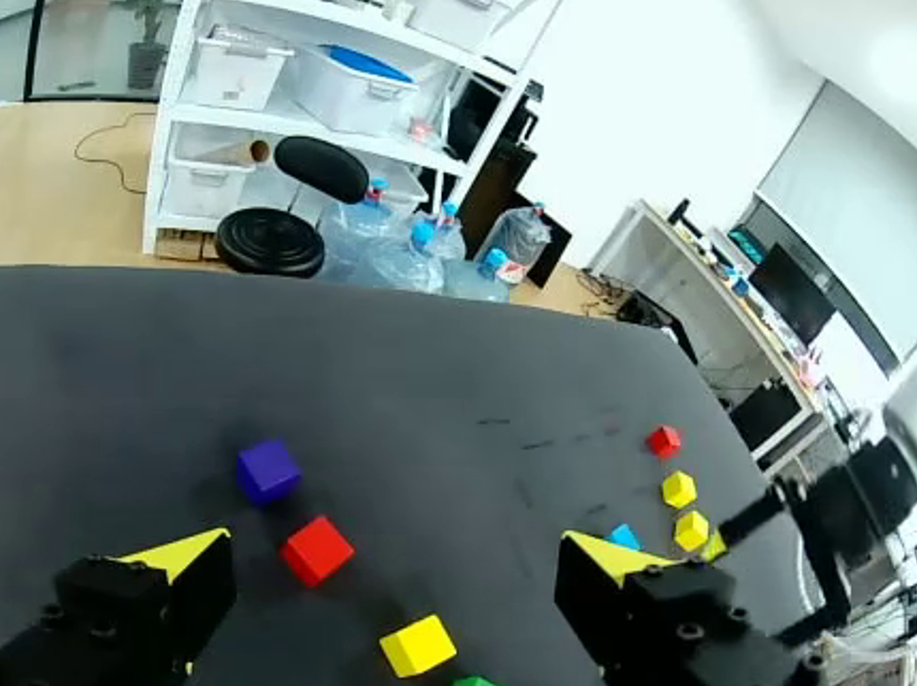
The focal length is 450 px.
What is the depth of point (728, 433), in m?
0.674
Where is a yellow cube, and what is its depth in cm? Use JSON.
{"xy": [419, 646], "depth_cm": 22.8}
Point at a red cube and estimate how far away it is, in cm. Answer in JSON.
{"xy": [318, 550], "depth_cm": 24.8}
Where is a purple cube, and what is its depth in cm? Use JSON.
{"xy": [271, 476], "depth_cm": 26.8}
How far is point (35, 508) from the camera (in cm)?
20.4
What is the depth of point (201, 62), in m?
0.981
